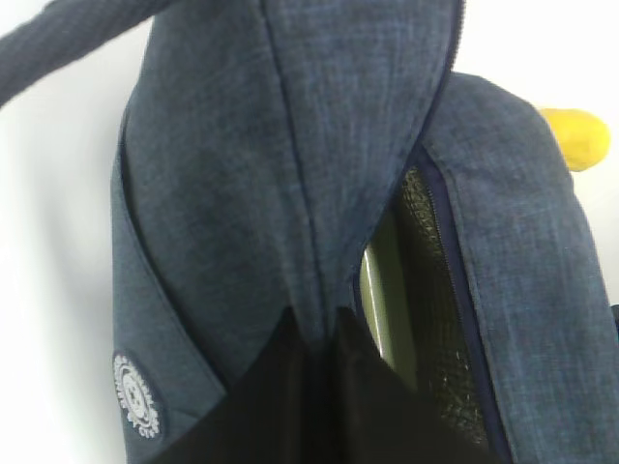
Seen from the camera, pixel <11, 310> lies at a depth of 10.5 inches.
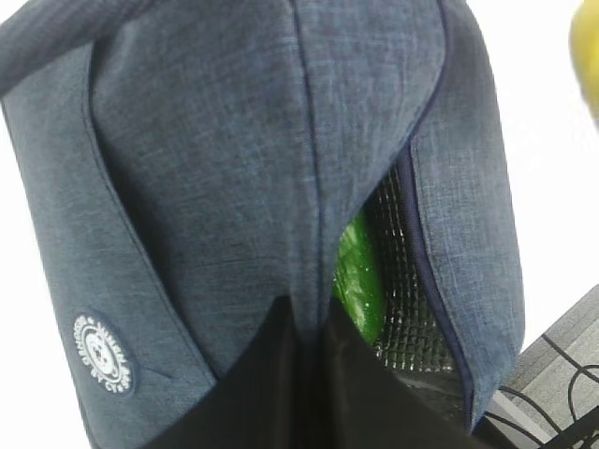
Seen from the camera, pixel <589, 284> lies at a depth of 17.6 inches.
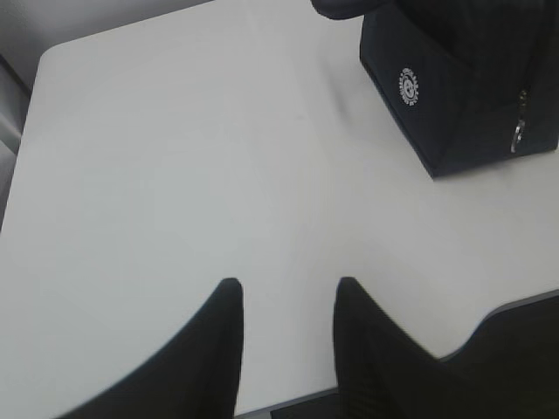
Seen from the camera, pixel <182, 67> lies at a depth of 23.5 inches.
